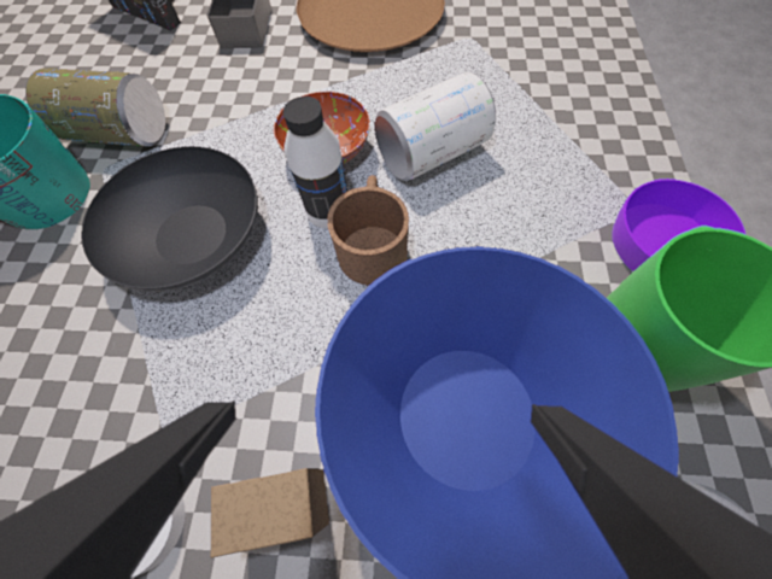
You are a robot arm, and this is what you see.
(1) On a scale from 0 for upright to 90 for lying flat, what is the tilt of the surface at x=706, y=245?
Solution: 0°
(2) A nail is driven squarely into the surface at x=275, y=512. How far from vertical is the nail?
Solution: 0°
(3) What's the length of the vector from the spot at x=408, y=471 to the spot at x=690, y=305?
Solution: 26.0 cm
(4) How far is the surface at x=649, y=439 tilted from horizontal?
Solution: 63°
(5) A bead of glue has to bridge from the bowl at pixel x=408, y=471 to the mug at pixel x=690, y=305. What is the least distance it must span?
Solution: 0.5 cm
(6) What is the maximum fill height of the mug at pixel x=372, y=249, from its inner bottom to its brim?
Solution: 5.8 cm
